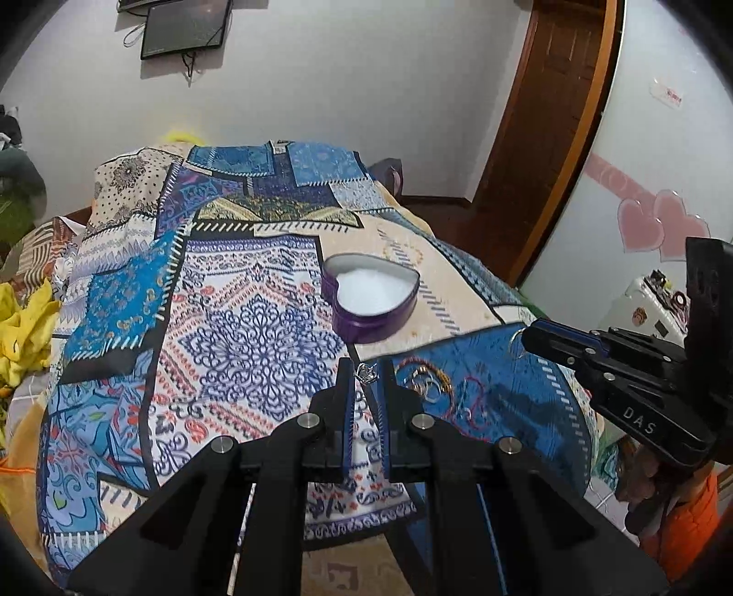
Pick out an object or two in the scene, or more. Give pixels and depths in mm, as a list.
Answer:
- heart-shaped purple tin [371, 298]: 272 mm
- bedspread [238, 321]: 240 mm
- small silver trinket [365, 372]: 227 mm

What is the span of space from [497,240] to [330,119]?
143.6 cm

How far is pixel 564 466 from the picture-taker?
168 mm

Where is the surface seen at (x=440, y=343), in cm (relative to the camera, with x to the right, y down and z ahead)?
(6.9, 4.5, 25.7)

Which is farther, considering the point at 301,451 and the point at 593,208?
the point at 593,208

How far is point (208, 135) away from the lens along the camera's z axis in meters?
1.050

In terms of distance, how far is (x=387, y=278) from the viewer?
297mm

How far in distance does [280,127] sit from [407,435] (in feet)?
4.958

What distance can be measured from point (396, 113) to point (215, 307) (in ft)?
5.342

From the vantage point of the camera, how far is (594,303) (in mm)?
859

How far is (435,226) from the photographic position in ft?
6.035

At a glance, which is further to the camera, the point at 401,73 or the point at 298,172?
the point at 401,73

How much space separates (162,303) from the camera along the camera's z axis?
0.210 meters

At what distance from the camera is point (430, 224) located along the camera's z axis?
6.013 ft

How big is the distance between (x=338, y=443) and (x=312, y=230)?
12.62 inches

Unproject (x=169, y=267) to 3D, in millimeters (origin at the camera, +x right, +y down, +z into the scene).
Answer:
(-211, -30, 246)

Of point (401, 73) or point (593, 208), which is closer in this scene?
point (593, 208)

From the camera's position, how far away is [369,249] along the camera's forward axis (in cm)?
36.7
